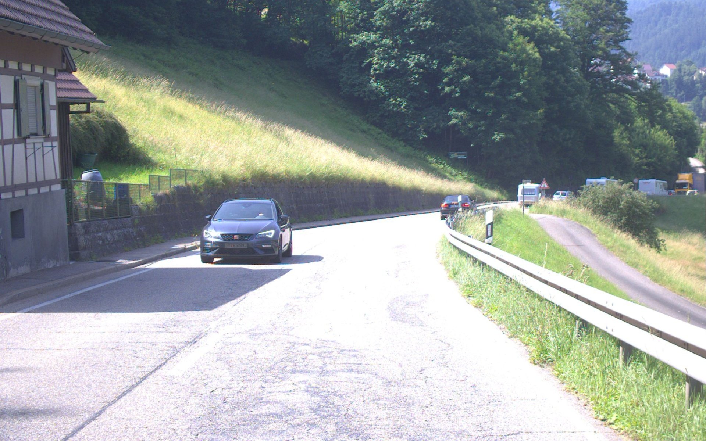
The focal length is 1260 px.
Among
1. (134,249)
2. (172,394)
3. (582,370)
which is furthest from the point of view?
(134,249)

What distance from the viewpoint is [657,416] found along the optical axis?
794 centimetres

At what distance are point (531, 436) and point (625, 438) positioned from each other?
0.61 metres

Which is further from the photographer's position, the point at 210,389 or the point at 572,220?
the point at 572,220

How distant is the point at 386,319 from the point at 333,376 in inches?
198

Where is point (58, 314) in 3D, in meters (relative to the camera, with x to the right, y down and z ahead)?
(-3.72, 1.24, 16.05)

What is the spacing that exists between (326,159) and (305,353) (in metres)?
54.7

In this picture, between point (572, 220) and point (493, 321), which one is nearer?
point (493, 321)

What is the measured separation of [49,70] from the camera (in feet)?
78.1

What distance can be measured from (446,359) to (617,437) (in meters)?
3.77

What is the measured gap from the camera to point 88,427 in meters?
8.19

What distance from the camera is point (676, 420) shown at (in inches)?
307

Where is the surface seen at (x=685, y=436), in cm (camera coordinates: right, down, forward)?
(202, 132, 761)

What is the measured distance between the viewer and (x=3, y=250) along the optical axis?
20359 millimetres

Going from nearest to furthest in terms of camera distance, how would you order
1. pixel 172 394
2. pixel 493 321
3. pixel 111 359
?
pixel 172 394
pixel 111 359
pixel 493 321

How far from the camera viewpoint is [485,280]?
2066 centimetres

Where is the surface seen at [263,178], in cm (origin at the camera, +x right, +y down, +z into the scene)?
(-374, -160, 5401)

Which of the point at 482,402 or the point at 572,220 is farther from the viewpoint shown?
the point at 572,220

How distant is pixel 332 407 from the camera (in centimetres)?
907

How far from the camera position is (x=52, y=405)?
29.4 ft

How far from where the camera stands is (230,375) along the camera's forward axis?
1058 cm

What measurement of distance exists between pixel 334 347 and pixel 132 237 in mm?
19831

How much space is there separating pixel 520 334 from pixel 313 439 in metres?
6.16
